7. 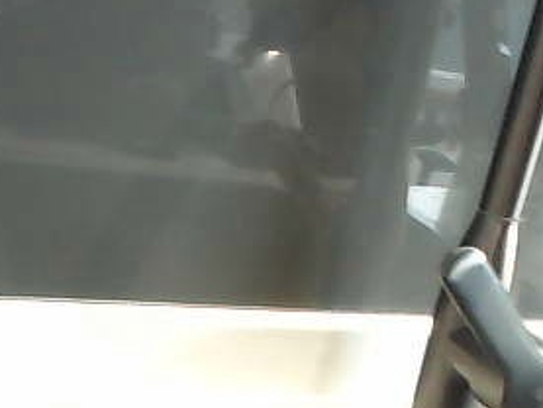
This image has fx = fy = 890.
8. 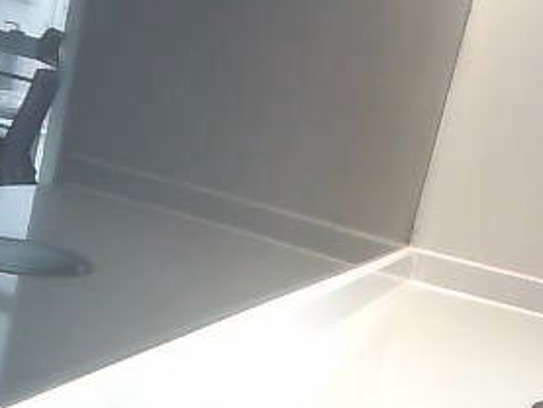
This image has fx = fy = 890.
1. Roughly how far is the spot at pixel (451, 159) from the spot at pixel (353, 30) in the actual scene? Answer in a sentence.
The 3D distance between the spot at pixel (451, 159) and the spot at pixel (353, 30) comes to 22.9 inches.
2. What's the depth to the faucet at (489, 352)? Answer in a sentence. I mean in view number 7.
Looking through the camera, the faucet at (489, 352) is about 15.5 inches away.
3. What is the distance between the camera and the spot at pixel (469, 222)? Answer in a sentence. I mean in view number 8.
The z-distance from the camera to the spot at pixel (469, 222) is 51.9 inches.
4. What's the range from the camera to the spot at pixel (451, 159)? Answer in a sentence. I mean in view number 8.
Along the camera's viewing axis, the spot at pixel (451, 159) is 52.1 inches out.
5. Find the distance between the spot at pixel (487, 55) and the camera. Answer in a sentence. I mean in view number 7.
From where the picture was taken, the spot at pixel (487, 55) is about 20.4 inches away.
